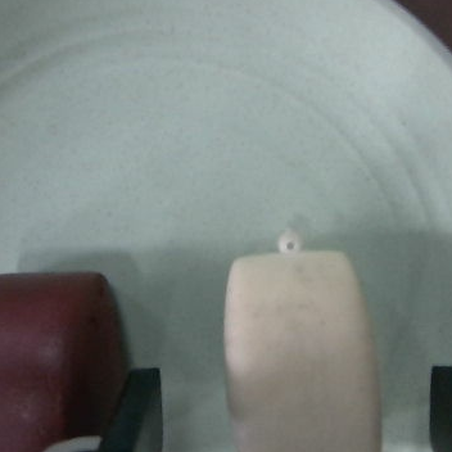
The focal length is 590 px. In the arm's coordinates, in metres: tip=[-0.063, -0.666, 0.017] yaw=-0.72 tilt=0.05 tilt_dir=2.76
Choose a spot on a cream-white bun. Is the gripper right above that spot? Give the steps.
Cream-white bun: pixel (302, 371)
Where the gripper would land: (293, 393)
Offset right in the image: about 0.002 m
Offset up in the image: about 0.018 m
Image right, in the arm's axes = (cos(yaw), sin(yaw)) = (cos(-0.72), sin(-0.72)) = (0.752, -0.659)
Image up, in the arm's axes = (-sin(yaw), cos(yaw)) = (0.659, 0.752)
Move = offset right * image right + offset up * image up = 0.002 * (0.752, -0.659) + 0.018 * (0.659, 0.752) = (0.013, 0.012) m
New position = tip + move = (-0.063, -0.666) + (0.013, 0.012) = (-0.050, -0.654) m
Distance to move = sqrt(0.013^2 + 0.012^2) = 0.018 m
Lined up (within 0.02 m)? 0.018 < 0.02, so yes
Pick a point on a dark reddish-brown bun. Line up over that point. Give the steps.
Dark reddish-brown bun: pixel (34, 365)
Where the gripper would land: (293, 393)
Offset right in the image: about -0.061 m
Offset up in the image: about 0.017 m
Image right, in the arm's axes = (cos(yaw), sin(yaw)) = (cos(-0.72), sin(-0.72)) = (0.752, -0.659)
Image up, in the arm's axes = (-sin(yaw), cos(yaw)) = (0.659, 0.752)
Move = offset right * image right + offset up * image up = -0.061 * (0.752, -0.659) + 0.017 * (0.659, 0.752) = (-0.035, 0.053) m
New position = tip + move = (-0.063, -0.666) + (-0.035, 0.053) = (-0.098, -0.613) m
Distance to move = sqrt((-0.035)^2 + 0.053^2) = 0.064 m
Lined up already (within 0.02 m)? 0.064 >= 0.02, so no
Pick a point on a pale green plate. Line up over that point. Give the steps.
Pale green plate: pixel (153, 103)
Where the gripper would land: (293, 393)
Offset right in the image: about -0.038 m
Offset up in the image: about 0.078 m
Image right, in the arm's axes = (cos(yaw), sin(yaw)) = (cos(-0.72), sin(-0.72)) = (0.752, -0.659)
Image up, in the arm's axes = (-sin(yaw), cos(yaw)) = (0.659, 0.752)
Move = offset right * image right + offset up * image up = -0.038 * (0.752, -0.659) + 0.078 * (0.659, 0.752) = (0.023, 0.084) m
New position = tip + move = (-0.063, -0.666) + (0.023, 0.084) = (-0.040, -0.582) m
Distance to move = sqrt(0.023^2 + 0.084^2) = 0.087 m
Lined up already (within 0.02 m)? 0.087 >= 0.02, so no
